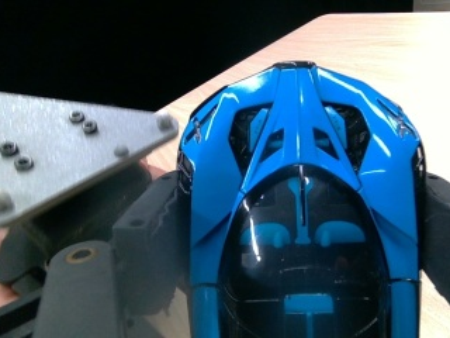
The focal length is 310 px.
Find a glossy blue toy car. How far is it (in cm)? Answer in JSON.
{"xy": [303, 162], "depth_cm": 7.0}
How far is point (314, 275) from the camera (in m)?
0.069
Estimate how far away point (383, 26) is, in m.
0.493
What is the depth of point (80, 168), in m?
0.090
